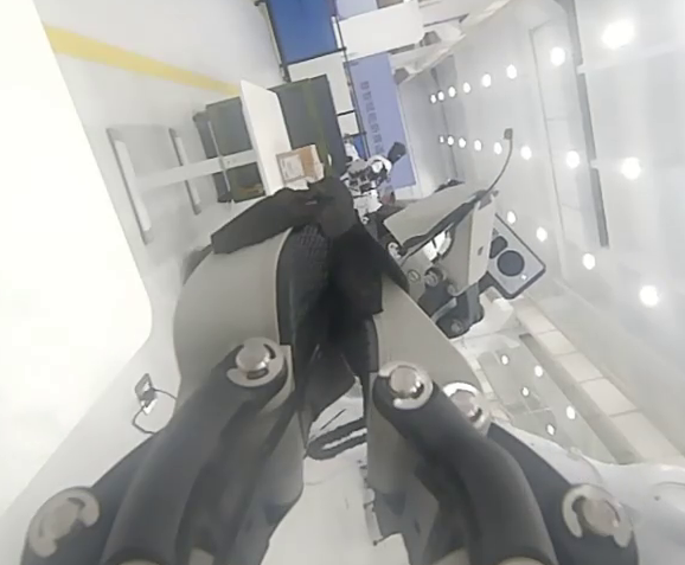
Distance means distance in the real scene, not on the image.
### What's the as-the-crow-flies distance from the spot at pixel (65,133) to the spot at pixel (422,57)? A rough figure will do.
approximately 248 in

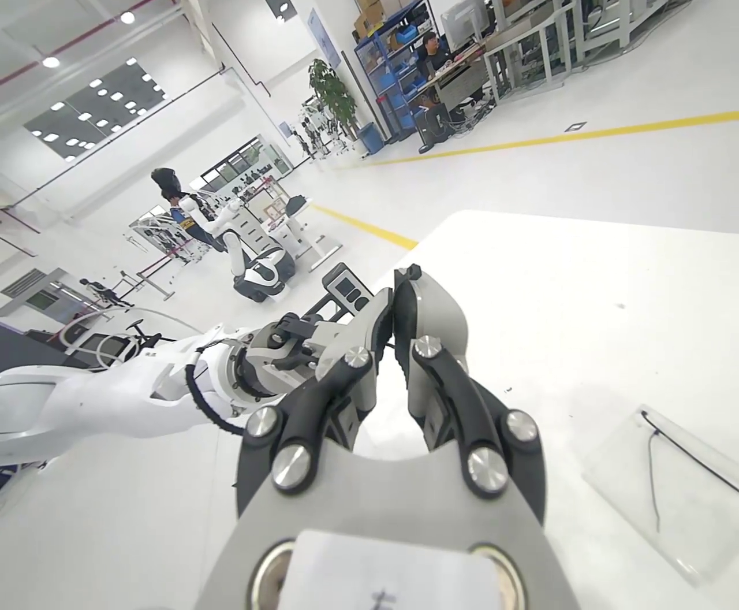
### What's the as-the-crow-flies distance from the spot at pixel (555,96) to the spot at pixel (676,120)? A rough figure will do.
approximately 60 in

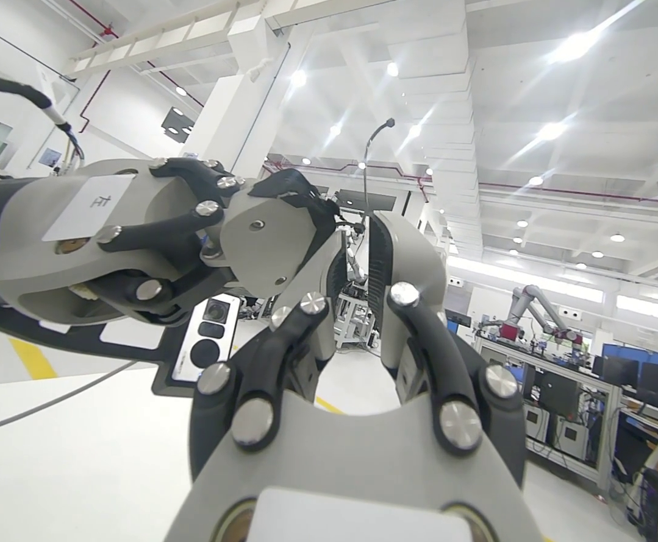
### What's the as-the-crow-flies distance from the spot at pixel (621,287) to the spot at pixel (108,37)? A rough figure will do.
approximately 417 in

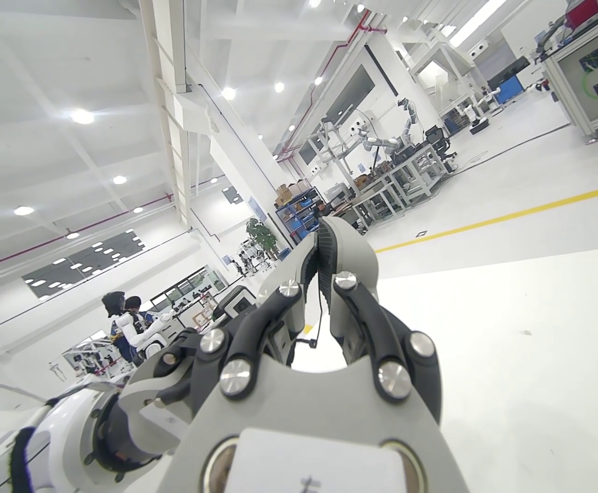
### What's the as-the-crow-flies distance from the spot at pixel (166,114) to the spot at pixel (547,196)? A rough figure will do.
approximately 361 in

